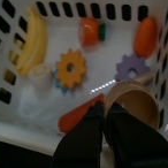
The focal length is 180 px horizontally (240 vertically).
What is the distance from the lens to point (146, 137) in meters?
0.085

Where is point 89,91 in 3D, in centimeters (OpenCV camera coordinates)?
(0.9, 0.9, 29.3)

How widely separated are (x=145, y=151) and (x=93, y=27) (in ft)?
0.775

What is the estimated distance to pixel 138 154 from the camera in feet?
0.245

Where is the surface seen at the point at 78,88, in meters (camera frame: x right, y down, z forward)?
(-0.008, 0.005, 0.299)

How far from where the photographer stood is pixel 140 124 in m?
0.096

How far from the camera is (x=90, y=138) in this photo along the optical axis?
3.50 inches

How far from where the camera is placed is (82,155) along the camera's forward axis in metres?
0.077

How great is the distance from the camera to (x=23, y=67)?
1.030 feet

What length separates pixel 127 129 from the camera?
9.4 centimetres

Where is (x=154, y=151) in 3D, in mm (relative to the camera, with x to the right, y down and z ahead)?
(30, 22, 75)

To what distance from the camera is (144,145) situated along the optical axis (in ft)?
0.260

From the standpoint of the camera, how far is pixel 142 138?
0.084 meters
